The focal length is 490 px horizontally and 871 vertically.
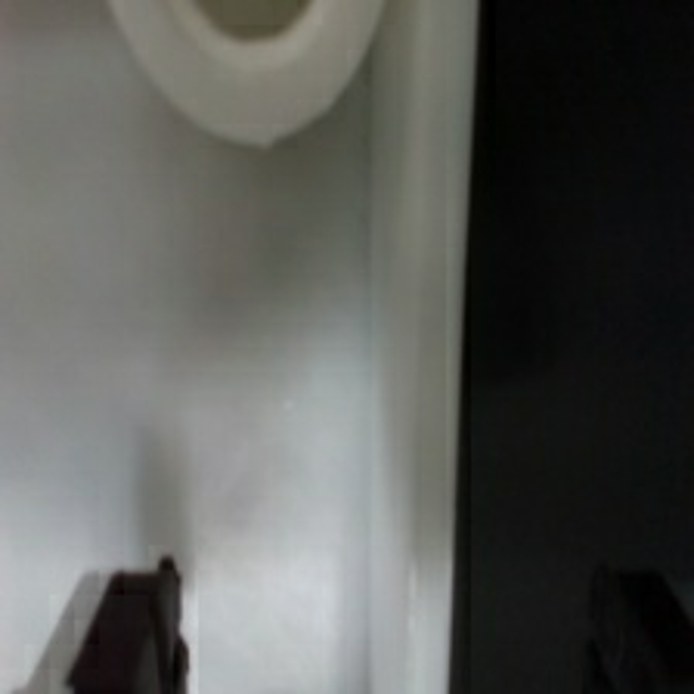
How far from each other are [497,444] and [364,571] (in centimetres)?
3.1

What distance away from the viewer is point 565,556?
0.111 meters

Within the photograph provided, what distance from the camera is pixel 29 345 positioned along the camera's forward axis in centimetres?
7.7

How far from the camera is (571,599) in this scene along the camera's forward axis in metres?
0.113

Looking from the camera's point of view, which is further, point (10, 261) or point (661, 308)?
point (661, 308)

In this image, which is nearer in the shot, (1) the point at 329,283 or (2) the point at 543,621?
(1) the point at 329,283

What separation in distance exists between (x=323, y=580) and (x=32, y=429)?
53mm

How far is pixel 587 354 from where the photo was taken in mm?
101

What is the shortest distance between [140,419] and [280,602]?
3.3 cm

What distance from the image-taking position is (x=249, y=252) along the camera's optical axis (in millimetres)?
81

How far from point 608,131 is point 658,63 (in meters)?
0.012

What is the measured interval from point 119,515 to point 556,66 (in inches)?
3.51

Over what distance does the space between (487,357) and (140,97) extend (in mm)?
67

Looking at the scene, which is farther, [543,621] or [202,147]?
[543,621]

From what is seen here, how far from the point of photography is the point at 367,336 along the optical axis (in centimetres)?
8.9

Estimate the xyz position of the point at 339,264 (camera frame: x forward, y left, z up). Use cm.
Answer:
(8.5, 0.2, 0.8)

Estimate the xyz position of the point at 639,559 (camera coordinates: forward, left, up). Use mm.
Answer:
(116, -68, -29)

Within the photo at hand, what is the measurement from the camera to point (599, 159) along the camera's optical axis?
9.4 cm

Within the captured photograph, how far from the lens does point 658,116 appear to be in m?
0.094

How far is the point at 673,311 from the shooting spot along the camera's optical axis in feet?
0.340

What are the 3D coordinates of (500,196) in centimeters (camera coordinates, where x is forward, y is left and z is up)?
(9.1, -2.8, 1.5)
